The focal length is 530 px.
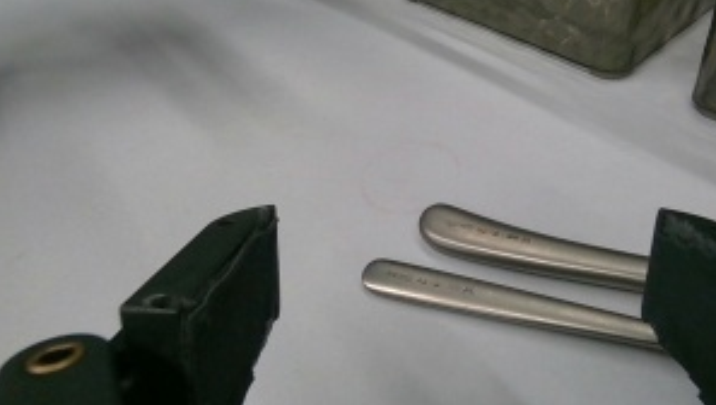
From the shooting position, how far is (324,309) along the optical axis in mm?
172

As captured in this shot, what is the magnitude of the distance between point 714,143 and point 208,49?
26.8cm

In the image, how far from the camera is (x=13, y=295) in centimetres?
21.4

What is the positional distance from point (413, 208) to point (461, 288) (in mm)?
41

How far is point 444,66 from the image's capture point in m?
0.250

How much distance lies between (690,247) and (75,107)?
31.6 centimetres

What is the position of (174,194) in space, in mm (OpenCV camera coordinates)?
(-77, -4, 233)

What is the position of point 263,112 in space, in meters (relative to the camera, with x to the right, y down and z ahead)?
(-0.045, -0.044, 0.260)

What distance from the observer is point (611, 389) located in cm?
13.1

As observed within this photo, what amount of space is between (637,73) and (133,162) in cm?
23.1

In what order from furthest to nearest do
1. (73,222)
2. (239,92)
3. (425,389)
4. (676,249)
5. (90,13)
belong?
(90,13)
(239,92)
(73,222)
(425,389)
(676,249)

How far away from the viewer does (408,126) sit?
22.5 centimetres

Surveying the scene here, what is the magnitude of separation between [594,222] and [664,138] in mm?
50

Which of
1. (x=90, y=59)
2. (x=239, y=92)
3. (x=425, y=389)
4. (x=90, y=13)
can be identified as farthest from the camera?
(x=90, y=13)

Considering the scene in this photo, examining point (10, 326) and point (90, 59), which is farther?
point (90, 59)

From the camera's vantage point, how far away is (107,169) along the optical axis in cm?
25.8

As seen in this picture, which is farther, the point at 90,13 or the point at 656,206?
the point at 90,13

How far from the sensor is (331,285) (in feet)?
0.583

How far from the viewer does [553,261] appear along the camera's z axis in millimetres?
157

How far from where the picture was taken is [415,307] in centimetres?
16.4

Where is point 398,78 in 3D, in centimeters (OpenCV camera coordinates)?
(2.0, -6.0, 25.2)

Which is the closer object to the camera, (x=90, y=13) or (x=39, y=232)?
(x=39, y=232)

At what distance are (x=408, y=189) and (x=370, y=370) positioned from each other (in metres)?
0.073
